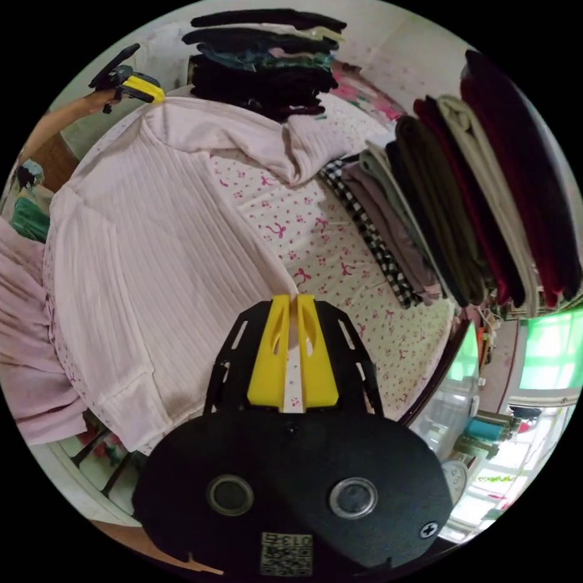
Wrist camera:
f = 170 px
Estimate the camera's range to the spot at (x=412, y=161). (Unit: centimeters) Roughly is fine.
18cm.
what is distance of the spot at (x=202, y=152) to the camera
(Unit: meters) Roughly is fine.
0.29m.
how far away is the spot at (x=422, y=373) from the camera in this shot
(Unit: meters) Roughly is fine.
0.37m.
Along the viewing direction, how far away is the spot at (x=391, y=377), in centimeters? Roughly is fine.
34cm.
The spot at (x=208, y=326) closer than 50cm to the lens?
Yes.
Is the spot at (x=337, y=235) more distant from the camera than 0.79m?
No.
